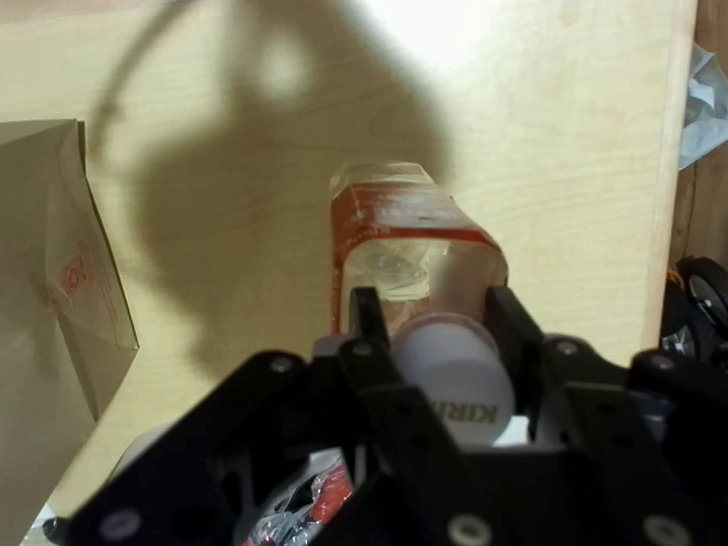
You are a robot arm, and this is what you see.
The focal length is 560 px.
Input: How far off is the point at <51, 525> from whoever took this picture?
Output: about 59.1 cm
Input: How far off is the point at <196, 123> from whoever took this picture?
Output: about 45.0 cm
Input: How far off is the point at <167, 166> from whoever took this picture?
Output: about 46.2 cm
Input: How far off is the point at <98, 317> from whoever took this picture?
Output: about 44.7 cm
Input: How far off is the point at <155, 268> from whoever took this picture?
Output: about 49.5 cm
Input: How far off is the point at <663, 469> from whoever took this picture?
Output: about 8.6 cm
